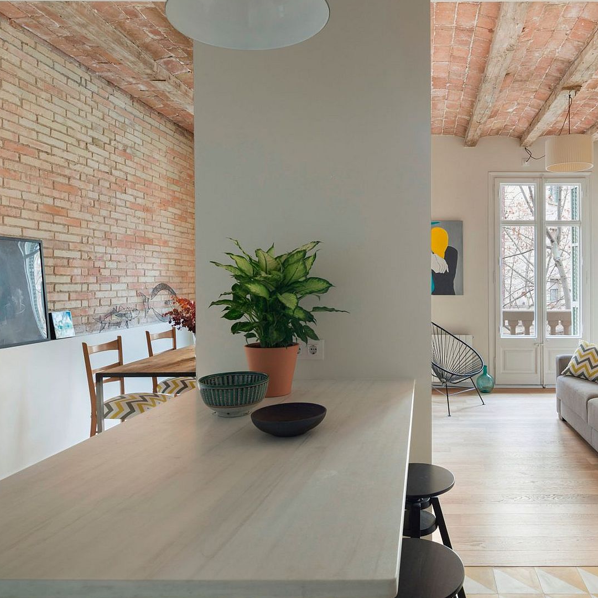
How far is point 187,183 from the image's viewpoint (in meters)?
6.17

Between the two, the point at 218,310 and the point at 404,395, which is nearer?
the point at 404,395

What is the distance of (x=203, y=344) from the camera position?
7.37 feet

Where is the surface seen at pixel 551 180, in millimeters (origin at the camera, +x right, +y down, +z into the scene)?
(3265, -1540, 6577)

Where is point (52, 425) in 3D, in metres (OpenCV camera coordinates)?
(-1.80, 0.92, 3.70)

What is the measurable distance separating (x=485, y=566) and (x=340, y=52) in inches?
97.8

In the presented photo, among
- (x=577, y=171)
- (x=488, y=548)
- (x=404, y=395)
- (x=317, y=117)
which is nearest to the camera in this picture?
(x=404, y=395)

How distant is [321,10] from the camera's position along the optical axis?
1362 millimetres

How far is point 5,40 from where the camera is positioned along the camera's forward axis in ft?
11.0

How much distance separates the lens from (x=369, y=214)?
217cm

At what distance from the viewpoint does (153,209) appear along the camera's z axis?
5.28 m

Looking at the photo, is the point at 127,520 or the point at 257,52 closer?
the point at 127,520

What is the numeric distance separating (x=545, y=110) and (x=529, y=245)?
6.33 feet

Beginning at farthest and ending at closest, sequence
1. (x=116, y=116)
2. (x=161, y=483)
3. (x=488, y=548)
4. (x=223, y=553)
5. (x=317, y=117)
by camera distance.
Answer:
(x=116, y=116) > (x=488, y=548) > (x=317, y=117) > (x=161, y=483) > (x=223, y=553)

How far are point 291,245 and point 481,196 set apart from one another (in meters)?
5.15

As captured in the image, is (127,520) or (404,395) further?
(404,395)

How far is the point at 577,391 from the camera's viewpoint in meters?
4.39

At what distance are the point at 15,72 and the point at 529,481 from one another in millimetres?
4489

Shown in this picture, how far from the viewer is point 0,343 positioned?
128 inches

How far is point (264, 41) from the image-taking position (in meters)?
1.48

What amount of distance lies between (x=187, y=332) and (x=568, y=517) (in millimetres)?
4257

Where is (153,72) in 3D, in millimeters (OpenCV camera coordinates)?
(-1179, -1832, 4108)

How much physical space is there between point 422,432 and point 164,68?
3.55m
